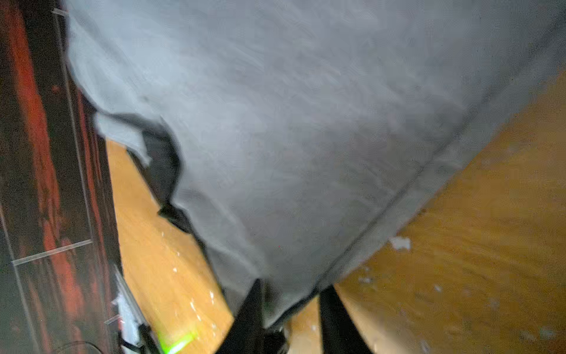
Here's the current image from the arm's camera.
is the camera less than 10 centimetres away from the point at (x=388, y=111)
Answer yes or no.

yes

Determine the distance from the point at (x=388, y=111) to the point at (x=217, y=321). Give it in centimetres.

21.7 centimetres or so.

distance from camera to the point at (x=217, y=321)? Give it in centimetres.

18.9 centimetres, roughly.

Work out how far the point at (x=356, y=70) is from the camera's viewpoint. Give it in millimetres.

Roughly 64 millimetres.

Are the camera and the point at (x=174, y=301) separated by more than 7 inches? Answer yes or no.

yes

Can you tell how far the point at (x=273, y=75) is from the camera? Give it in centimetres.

Somewhere near 7.8 centimetres.

